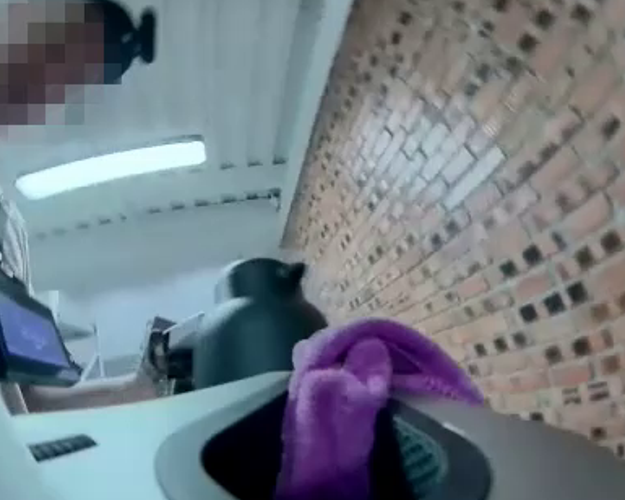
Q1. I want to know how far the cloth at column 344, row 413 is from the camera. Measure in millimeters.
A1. 80 millimeters

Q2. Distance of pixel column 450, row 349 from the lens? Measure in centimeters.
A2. 74.3 centimeters

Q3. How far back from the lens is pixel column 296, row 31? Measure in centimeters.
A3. 122.0 centimeters

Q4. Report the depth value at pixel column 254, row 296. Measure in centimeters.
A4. 21.9 centimeters

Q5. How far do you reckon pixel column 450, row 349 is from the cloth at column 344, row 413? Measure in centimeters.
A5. 86.0 centimeters

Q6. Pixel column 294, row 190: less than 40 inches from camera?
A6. no

